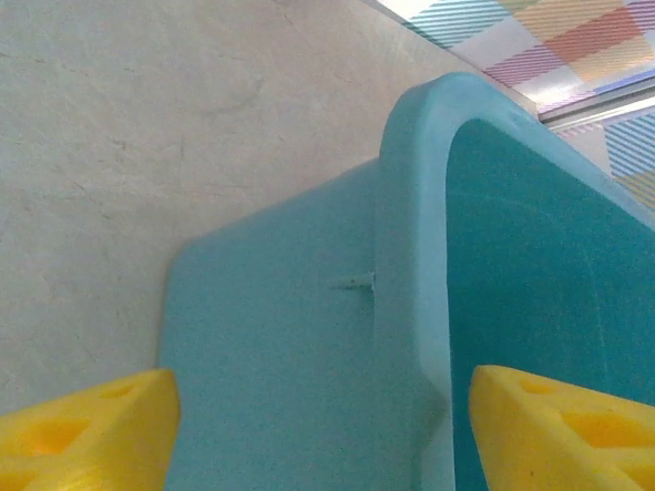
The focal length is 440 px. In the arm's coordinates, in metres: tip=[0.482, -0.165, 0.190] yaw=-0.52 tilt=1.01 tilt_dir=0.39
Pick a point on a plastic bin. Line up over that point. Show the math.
Plastic bin: pixel (331, 321)
Where the gripper would land: (79, 368)
Gap right in the image ≈ 0.025 m
Gap up in the image ≈ 0.017 m
Image right, in the arm's axes = (cos(yaw), sin(yaw)) = (cos(-0.52), sin(-0.52)) = (0.868, -0.497)
Image up, in the arm's axes = (-sin(yaw), cos(yaw)) = (0.497, 0.868)
Move = gap right × image right + gap up × image up = 0.025 × (0.868, -0.497) + 0.017 × (0.497, 0.868) = (0.030, 0.002) m
Goal = tip + move = (0.482, -0.165) + (0.030, 0.002) = (0.512, -0.163) m
Length of the move = √(0.030² + 0.002²) = 0.030 m
Lined up already (within 0.02 m)? 0.030 ≥ 0.02, so no
